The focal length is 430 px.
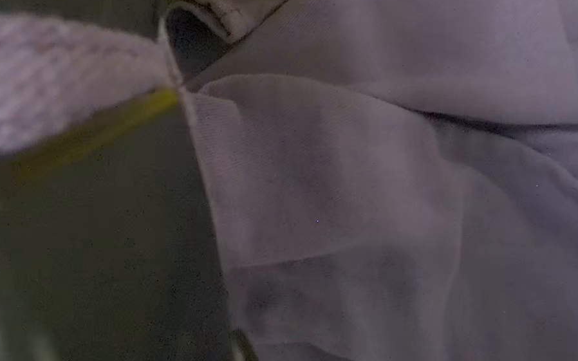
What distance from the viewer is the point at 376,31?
0.250 metres

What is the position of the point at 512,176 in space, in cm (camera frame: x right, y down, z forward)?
(10.5, -0.5, 25.4)

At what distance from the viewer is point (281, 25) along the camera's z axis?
24.3cm

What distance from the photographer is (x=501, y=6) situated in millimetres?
257

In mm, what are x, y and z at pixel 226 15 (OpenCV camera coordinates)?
(-36, -89, 242)

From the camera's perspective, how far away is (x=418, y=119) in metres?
0.241

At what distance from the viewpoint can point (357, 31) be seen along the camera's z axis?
247 mm

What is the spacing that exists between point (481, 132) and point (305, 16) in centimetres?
10.5

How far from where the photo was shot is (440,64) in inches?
9.91

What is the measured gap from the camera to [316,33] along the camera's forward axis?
0.244 metres

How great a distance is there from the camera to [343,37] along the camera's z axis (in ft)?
0.806

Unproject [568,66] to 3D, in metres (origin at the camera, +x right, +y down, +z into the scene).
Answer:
(0.136, -0.057, 0.256)

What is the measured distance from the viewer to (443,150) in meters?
0.248
